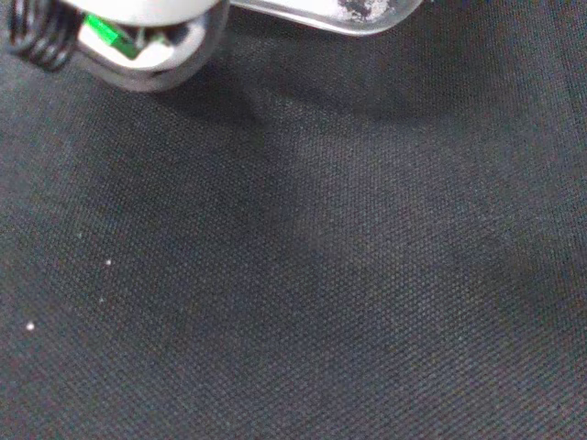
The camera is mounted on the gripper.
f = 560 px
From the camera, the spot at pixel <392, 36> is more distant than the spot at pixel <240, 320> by 0.038 metres.
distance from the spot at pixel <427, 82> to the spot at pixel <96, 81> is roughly 0.071 metres
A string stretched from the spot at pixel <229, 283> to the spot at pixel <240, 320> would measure 0.007 metres.
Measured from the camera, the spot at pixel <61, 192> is 0.105 metres away.
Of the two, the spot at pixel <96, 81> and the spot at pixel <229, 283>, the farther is the spot at pixel <96, 81>.
